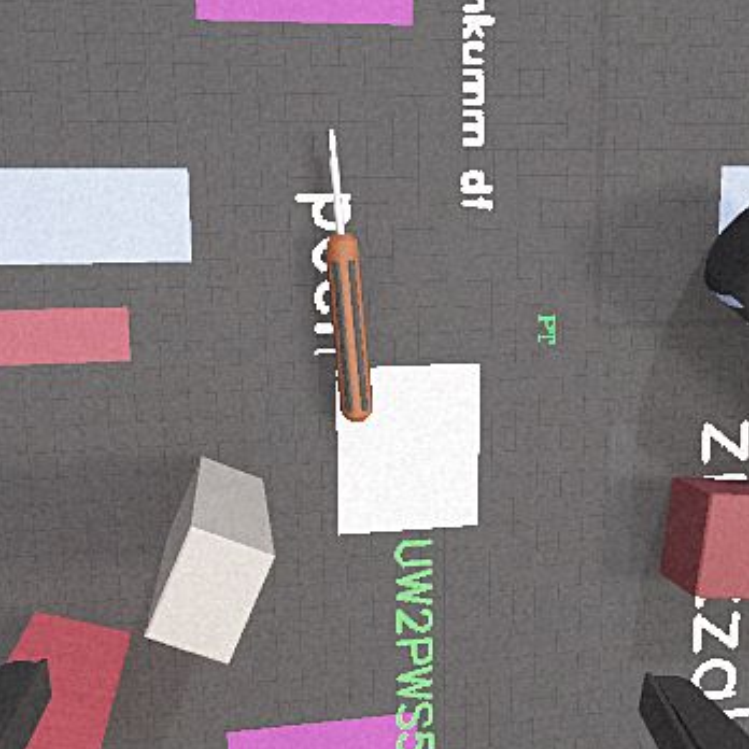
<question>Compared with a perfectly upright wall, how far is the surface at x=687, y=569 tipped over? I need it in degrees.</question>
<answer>1°.</answer>
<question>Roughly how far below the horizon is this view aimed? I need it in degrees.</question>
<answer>76°.</answer>
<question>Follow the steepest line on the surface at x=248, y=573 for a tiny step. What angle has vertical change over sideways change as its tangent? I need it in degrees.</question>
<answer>0°.</answer>
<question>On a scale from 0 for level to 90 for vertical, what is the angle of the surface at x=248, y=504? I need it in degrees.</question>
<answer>90°.</answer>
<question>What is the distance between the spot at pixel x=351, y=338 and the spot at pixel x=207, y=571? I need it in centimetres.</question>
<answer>10.3 cm.</answer>
